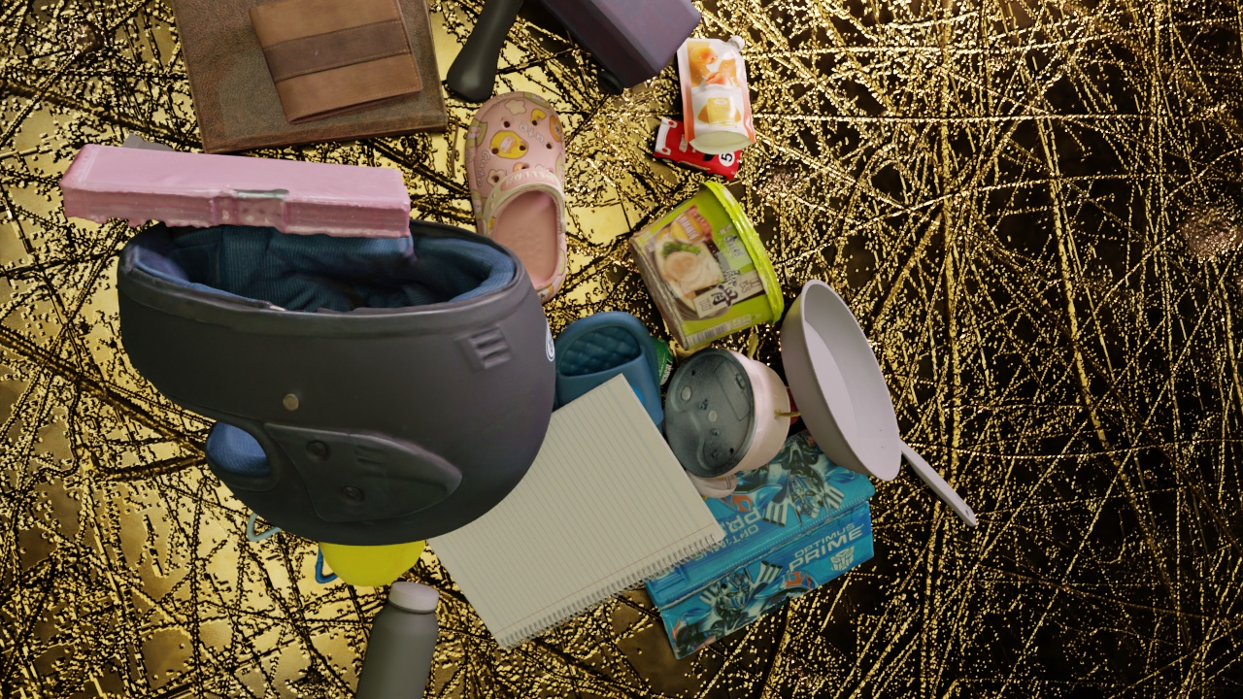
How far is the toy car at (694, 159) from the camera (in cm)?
87.0
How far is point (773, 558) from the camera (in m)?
0.84
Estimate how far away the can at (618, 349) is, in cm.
84.3
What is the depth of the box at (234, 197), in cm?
69.8
